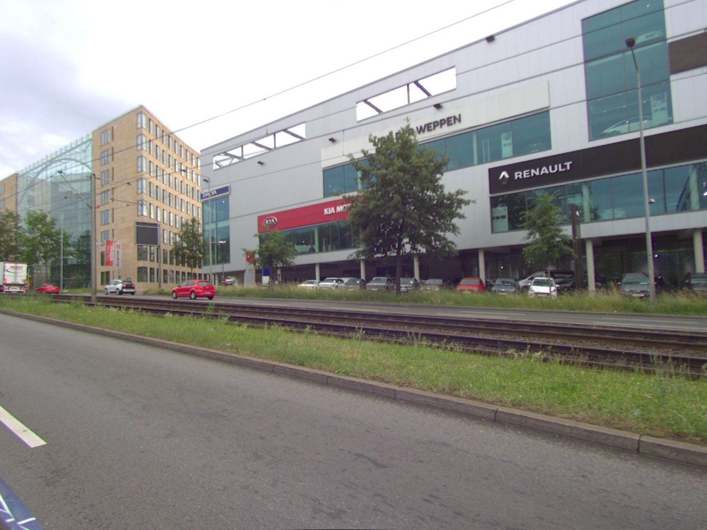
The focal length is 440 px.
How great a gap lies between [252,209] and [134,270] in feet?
92.3

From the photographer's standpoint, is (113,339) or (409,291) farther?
(409,291)

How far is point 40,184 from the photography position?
25.4 meters

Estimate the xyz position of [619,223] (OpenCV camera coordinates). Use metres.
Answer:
(17.87, -2.72, 30.16)

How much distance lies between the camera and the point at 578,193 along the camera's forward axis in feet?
261

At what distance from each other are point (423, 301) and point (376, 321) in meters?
14.0

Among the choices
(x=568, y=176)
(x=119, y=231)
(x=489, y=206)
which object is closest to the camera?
(x=568, y=176)

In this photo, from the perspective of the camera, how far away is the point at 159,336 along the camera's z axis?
9.42 m

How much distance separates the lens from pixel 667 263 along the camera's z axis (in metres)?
36.2

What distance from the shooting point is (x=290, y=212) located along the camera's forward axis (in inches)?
1929

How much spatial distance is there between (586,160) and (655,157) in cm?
397

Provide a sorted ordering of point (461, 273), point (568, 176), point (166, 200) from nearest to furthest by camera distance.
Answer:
point (568, 176)
point (461, 273)
point (166, 200)

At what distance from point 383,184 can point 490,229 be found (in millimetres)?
12140

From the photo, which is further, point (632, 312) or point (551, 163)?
point (551, 163)

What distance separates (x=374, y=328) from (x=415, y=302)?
1524 centimetres

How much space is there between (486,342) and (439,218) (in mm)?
18050

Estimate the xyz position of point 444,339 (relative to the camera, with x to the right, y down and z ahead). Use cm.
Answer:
(209, 167, 1026)

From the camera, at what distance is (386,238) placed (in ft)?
108

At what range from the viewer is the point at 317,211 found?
46.6m

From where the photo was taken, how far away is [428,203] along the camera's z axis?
27124 millimetres

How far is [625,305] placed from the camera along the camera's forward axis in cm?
2107

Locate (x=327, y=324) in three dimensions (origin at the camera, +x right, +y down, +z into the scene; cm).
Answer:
(-85, 185, 1420)

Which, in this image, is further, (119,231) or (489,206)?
(119,231)
